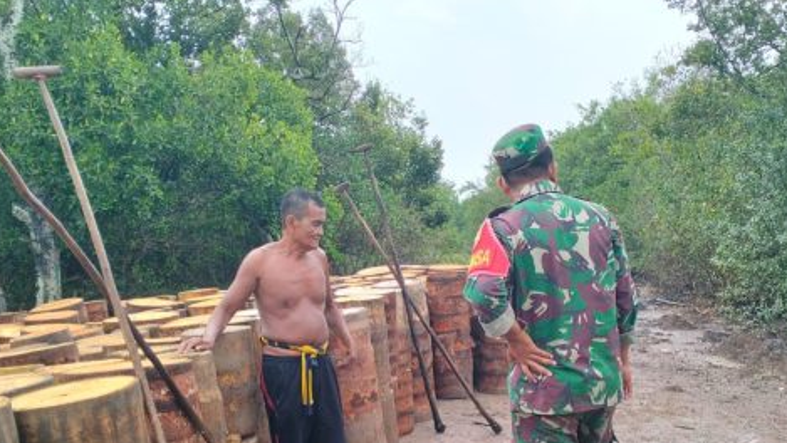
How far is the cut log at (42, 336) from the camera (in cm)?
446.5
